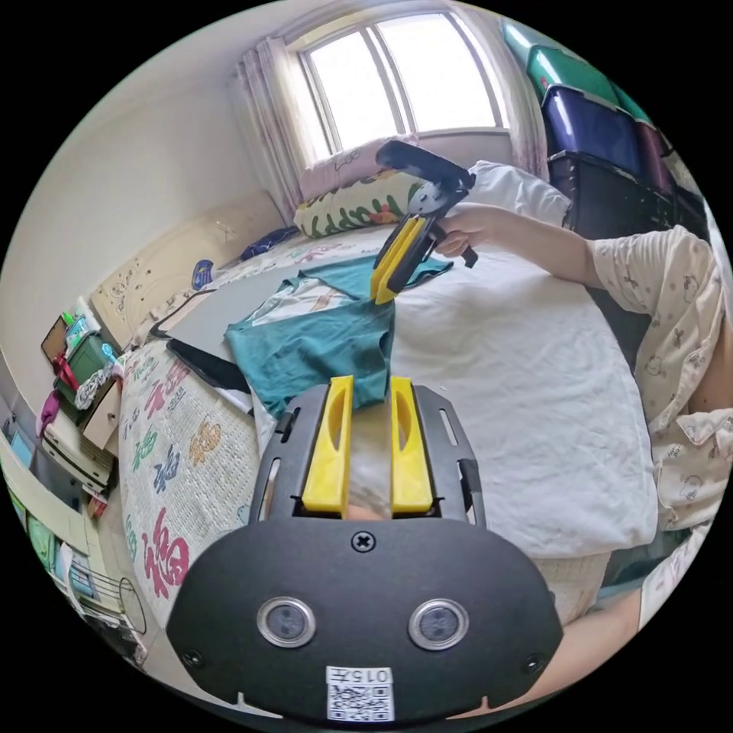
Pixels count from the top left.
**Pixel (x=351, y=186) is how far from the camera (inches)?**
Roughly 42.1 in

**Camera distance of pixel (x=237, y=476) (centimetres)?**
Roughly 22.6 cm

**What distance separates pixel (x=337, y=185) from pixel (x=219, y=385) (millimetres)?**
Roughly 1579 mm

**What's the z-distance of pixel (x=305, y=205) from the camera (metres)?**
Roughly 1.327 m

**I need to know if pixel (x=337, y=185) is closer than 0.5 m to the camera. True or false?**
False

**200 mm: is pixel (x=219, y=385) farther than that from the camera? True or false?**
True

